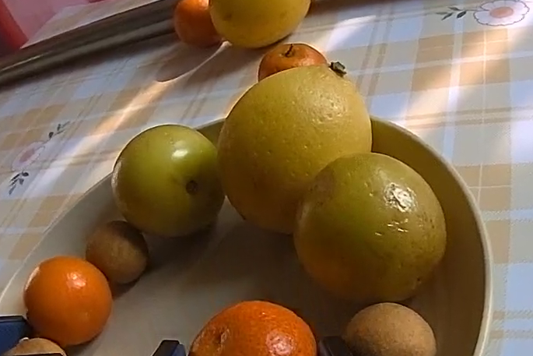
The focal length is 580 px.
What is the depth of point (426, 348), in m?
0.15
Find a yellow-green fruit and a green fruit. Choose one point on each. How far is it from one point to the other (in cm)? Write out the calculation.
Yellow-green fruit: at (297, 120), depth ≈ 19.2 cm
Green fruit: at (167, 183), depth ≈ 22.2 cm
Difference in the image plane ≈ 5.1 cm
Depth difference = 22.2 - 19.2 = 3.0 cm
Total distance = sqrt(difference in the image plane^2 + depth difference^2) = sqrt(5.1^2 + 3.0^2) = 5.9 cm
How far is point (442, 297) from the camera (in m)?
0.16
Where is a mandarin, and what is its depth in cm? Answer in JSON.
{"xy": [254, 355], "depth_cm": 12.8}
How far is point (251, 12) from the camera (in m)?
0.32
